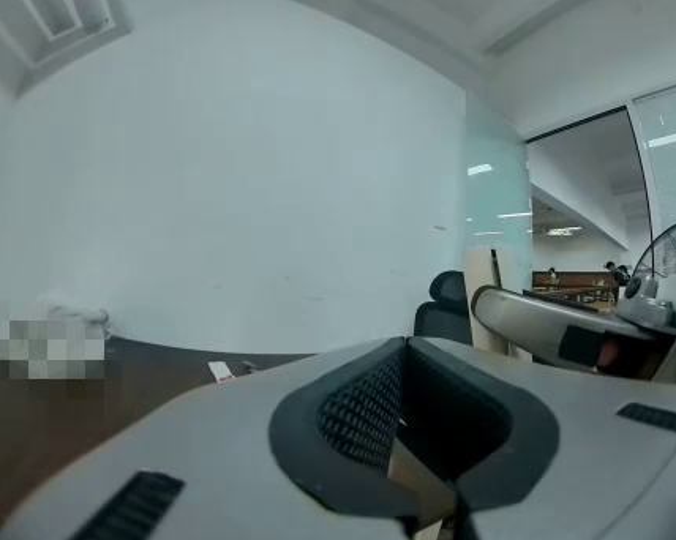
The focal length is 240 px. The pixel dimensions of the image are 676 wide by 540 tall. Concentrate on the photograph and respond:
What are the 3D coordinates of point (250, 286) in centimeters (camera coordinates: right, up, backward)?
(-37.5, -7.5, -105.6)

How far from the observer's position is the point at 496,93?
1.85m

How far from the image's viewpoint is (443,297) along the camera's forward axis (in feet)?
3.50

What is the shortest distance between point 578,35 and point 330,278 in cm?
334.8

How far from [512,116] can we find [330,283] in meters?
2.51

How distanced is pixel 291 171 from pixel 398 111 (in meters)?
0.80

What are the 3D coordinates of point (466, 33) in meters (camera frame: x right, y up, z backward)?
(1.275, 2.634, -1.588)

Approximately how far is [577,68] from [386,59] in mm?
2002

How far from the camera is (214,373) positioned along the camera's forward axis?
83.3cm

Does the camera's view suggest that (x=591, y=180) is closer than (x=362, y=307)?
No

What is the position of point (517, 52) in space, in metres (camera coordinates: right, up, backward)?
(1.969, 2.550, -1.538)

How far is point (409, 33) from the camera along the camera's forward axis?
1.50m

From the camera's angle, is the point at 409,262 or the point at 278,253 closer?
the point at 278,253

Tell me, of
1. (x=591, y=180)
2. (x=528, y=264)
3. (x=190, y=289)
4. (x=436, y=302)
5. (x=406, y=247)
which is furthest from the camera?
(x=591, y=180)

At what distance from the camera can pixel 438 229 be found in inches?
53.83

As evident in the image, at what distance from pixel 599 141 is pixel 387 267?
3.68m

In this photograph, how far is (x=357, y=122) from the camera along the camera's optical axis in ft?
3.83

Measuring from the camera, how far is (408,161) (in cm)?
127.8

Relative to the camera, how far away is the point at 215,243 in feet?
3.31

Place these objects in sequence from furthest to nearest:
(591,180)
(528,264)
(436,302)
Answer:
(591,180) > (528,264) > (436,302)

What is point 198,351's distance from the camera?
98.7cm

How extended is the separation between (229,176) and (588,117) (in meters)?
2.74

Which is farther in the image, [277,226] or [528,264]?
[528,264]
